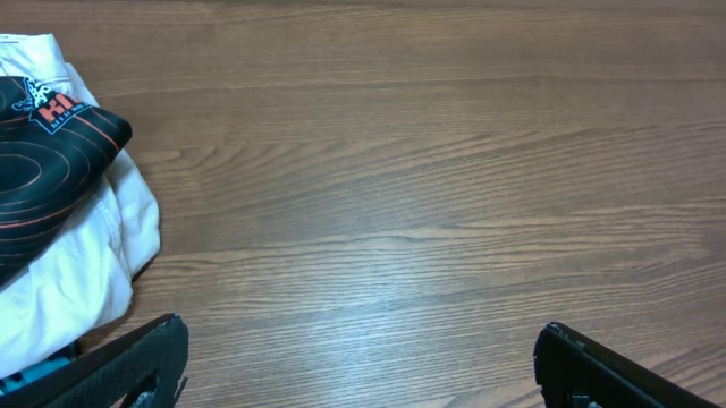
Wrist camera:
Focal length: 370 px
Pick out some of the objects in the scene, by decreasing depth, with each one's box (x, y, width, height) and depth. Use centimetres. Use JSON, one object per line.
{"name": "white cloth", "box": [0, 34, 160, 345], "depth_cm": 27.3}
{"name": "black printed cloth", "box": [0, 77, 132, 209], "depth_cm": 27.0}

